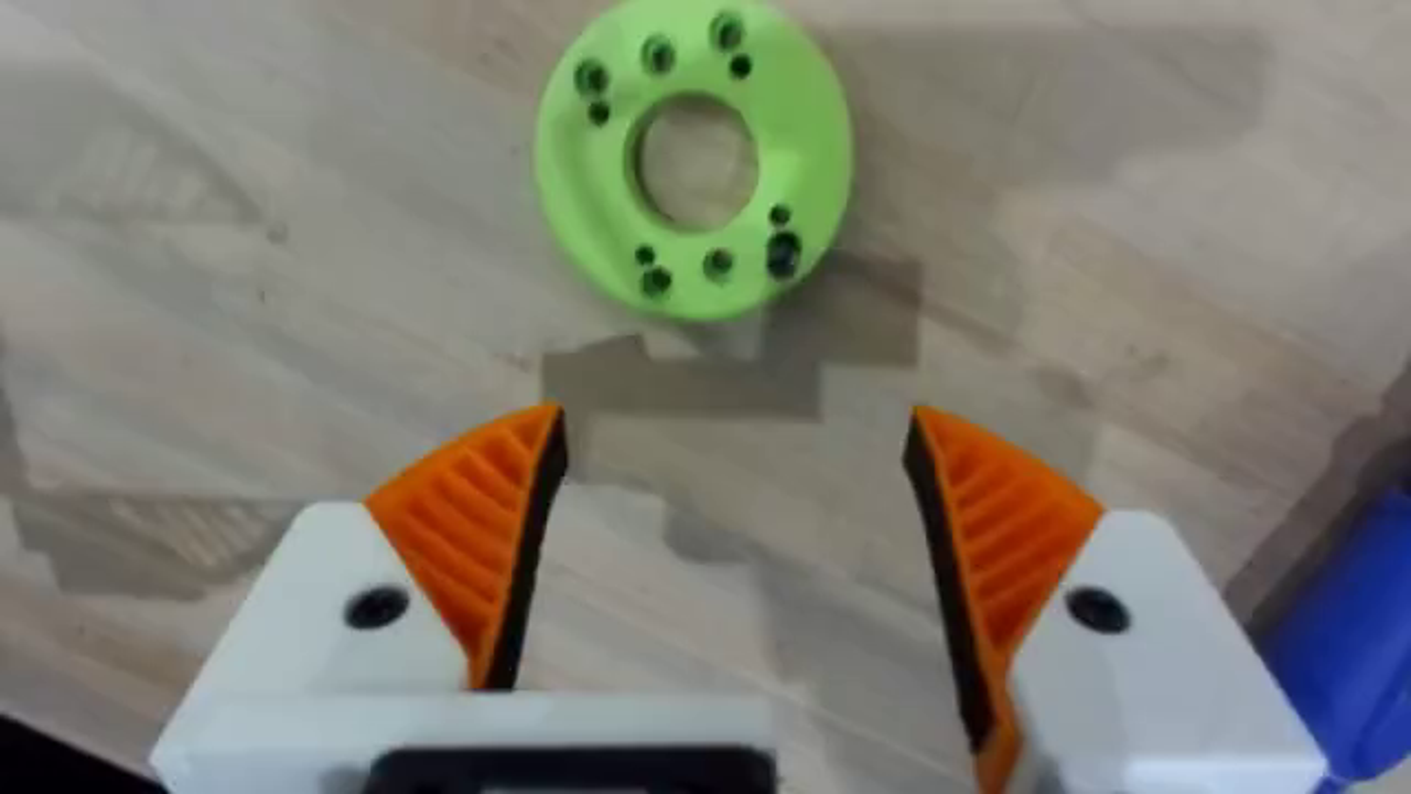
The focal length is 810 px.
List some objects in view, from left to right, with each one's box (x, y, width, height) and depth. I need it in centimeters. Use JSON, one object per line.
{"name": "green plastic ring", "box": [536, 0, 317, 320], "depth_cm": 21.6}
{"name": "blue plastic object", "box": [1261, 490, 150, 291], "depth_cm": 25.7}

